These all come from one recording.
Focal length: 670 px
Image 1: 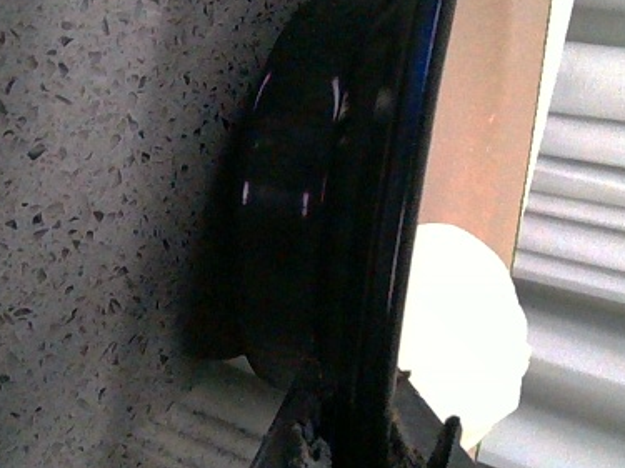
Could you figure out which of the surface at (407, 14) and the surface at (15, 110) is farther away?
the surface at (15, 110)
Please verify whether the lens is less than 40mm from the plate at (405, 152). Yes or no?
no
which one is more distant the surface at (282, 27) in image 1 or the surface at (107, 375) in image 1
the surface at (282, 27) in image 1
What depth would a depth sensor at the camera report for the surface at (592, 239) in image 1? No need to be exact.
591mm
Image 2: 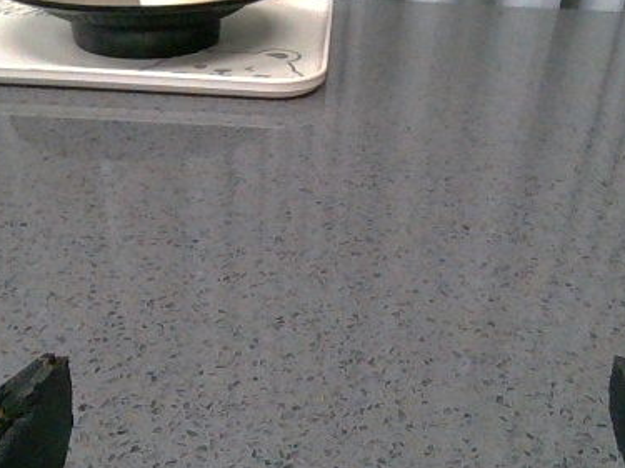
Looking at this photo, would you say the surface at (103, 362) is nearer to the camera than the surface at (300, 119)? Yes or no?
yes
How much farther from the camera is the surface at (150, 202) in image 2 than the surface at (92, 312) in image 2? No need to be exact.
71mm
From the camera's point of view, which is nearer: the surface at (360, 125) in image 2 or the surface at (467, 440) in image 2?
the surface at (467, 440) in image 2
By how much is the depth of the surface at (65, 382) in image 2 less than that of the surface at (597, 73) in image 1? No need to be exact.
481mm
